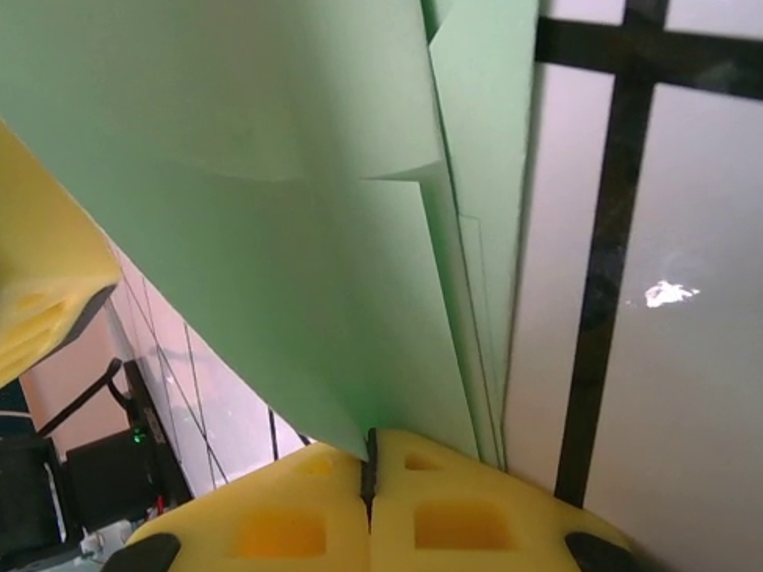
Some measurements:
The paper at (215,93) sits 5.9 cm from the gripper's fingertips.
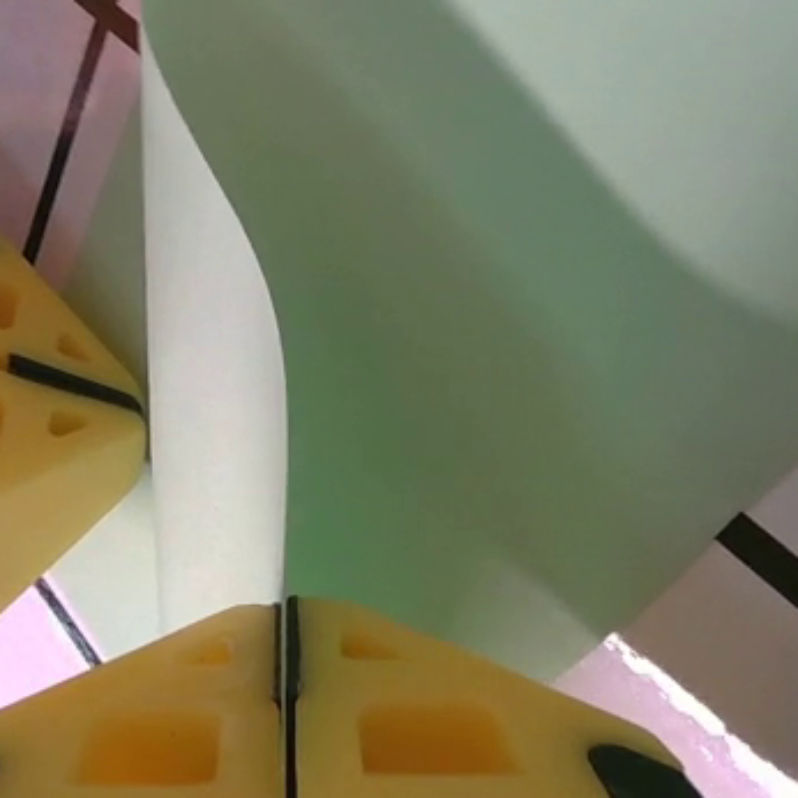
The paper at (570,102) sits 6.3 cm from the gripper's fingertips.
